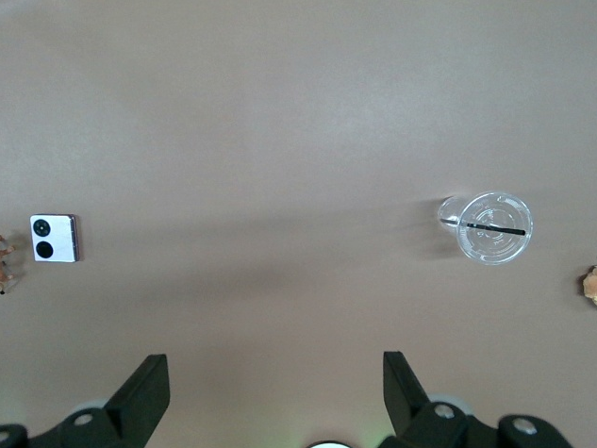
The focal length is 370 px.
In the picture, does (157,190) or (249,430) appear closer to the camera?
(157,190)

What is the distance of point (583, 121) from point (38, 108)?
0.91m

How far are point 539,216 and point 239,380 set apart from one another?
613mm

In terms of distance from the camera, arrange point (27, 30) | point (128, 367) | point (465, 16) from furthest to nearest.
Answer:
1. point (128, 367)
2. point (27, 30)
3. point (465, 16)

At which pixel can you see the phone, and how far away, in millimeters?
(56, 237), 656 millimeters

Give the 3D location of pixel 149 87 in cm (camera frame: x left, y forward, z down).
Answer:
(25.0, 61.2, -23.0)

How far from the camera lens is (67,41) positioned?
0.61 metres

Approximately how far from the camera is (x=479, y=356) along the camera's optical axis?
0.66 meters

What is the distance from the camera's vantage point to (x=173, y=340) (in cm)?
69.0

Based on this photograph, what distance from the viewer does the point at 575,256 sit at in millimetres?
612

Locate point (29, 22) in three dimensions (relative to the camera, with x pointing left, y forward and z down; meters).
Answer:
(0.447, 0.607, -0.336)

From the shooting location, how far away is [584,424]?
0.67 meters

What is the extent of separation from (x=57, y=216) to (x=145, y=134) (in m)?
0.22

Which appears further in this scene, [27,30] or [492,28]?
[27,30]

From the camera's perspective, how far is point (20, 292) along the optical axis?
0.69m

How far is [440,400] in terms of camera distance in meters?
0.68

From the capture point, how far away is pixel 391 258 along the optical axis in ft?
2.08

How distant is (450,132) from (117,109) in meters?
0.56
